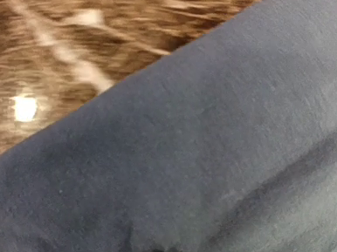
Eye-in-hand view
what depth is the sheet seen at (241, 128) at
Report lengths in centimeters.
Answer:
Approximately 10 cm
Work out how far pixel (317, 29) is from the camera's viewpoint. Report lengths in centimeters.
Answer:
Approximately 10 cm
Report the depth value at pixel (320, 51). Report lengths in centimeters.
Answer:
Approximately 10 cm
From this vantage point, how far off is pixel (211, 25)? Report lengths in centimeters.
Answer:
Approximately 10 cm
